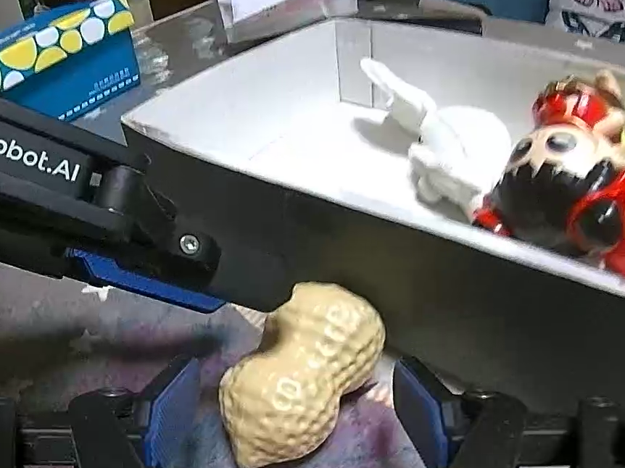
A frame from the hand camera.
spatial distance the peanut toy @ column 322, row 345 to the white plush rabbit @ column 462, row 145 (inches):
5.2
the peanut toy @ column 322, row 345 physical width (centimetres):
3.4
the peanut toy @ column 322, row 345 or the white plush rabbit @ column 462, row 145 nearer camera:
peanut toy
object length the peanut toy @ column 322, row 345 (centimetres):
7.1
